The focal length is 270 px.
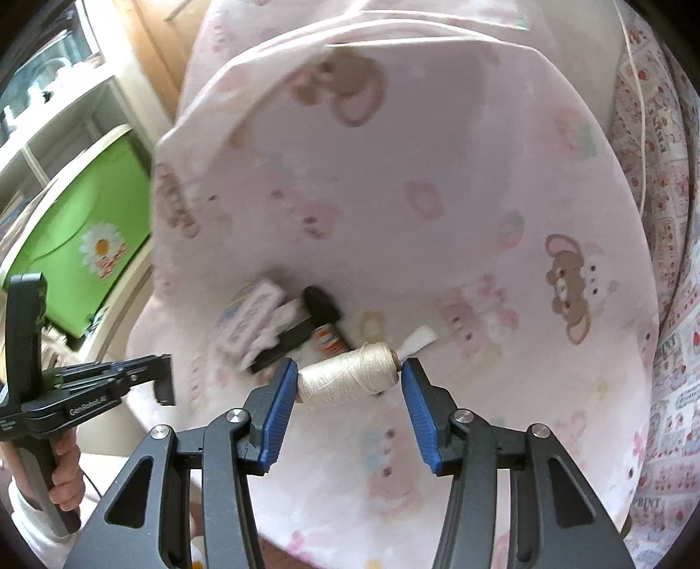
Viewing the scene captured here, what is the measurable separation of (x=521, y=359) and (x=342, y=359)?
0.456 feet

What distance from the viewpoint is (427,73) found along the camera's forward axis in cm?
8.4

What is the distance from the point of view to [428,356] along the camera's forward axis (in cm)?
19.3

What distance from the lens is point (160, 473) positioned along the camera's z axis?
45 millimetres

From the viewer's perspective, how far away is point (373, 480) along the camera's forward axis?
5.87 inches

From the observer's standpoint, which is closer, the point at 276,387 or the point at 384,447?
the point at 276,387

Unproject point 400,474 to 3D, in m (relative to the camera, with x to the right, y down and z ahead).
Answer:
(0.033, 0.119, 0.147)

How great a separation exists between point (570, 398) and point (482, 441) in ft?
0.477

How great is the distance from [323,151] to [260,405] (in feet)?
0.415

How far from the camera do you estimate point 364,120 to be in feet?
0.361

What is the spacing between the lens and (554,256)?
15.6 cm

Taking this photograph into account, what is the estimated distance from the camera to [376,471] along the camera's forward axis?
6.02 inches

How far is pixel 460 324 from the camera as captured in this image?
0.649 ft

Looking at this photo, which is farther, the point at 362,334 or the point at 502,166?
the point at 362,334

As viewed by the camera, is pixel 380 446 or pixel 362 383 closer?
pixel 362 383

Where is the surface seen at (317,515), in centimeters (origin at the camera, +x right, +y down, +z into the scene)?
(-2.3, 15.4, 14.0)

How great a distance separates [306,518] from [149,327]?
31.2cm

